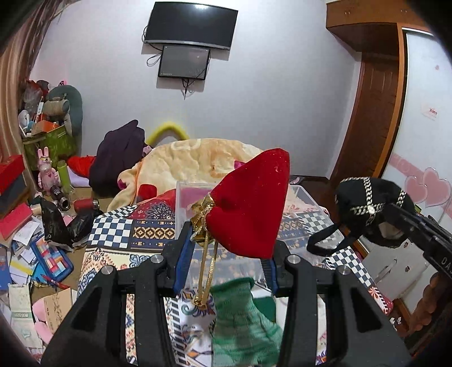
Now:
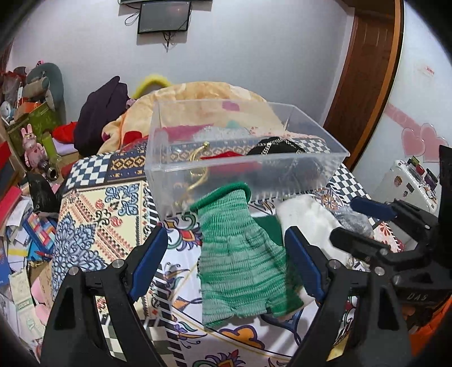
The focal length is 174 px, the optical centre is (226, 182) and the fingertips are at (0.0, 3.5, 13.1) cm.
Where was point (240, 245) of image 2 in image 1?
[243, 322]
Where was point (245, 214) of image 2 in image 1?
[249, 301]
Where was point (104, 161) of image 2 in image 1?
[127, 226]
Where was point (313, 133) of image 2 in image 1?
[317, 205]
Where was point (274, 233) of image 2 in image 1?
[269, 311]
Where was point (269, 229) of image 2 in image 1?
[266, 309]
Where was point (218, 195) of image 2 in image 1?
[229, 285]
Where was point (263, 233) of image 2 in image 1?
[260, 315]
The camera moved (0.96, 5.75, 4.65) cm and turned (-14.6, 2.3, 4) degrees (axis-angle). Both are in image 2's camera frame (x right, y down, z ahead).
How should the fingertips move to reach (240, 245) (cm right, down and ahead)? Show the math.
In image 1: (243, 322)
Lens distortion: too large to triangulate
Estimated depth ≈ 11.4 cm
Right of the camera ≈ 1.0 cm
Down from the camera ≈ 4.4 cm
Offset = (right, down, depth) − fingertips = (1.0, 4.4, 11.4) − (0.0, 3.5, 13.1) = (1.0, 0.9, -1.7) cm
Between the fingers? yes
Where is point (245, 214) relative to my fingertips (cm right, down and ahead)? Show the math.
In image 1: (249, 301)
Lens distortion: too large to triangulate
Estimated depth ≈ 12.9 cm
Right of the camera = (x − centre x) × depth / focal length = (245 − 226) × 12.9 / 174 = 1.4 cm
Down from the camera = (y − centre y) × depth / focal length = (214 − 182) × 12.9 / 174 = 2.4 cm
Offset = (right, down, depth) − fingertips = (1.4, 2.4, 12.9) − (0.0, 3.5, 13.1) = (1.4, -1.1, -0.2) cm
Between the fingers? maybe
